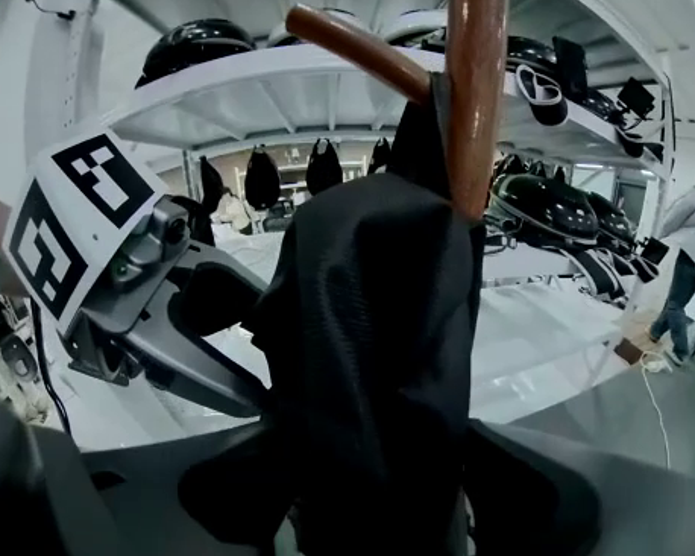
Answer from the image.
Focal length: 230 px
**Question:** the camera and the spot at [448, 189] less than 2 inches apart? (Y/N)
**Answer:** N.

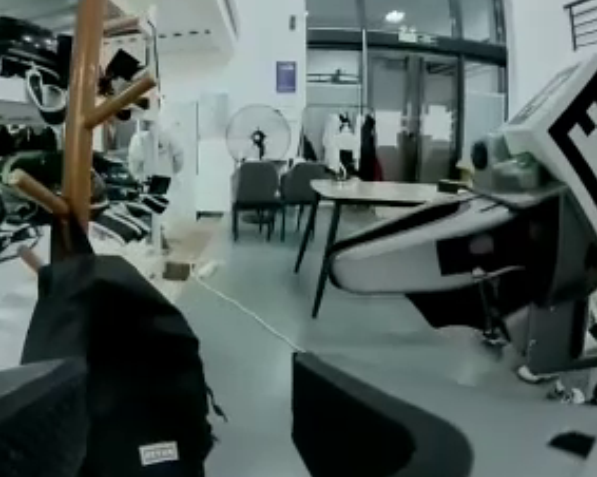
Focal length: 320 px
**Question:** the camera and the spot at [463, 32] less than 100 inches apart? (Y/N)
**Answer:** N.

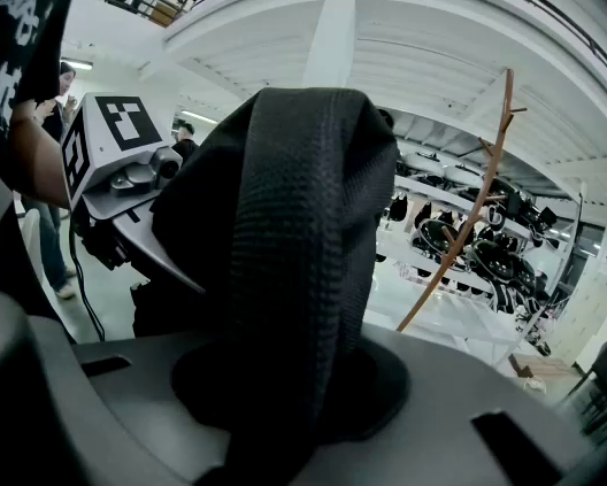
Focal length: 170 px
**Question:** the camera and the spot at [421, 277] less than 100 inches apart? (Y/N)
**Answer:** Y.

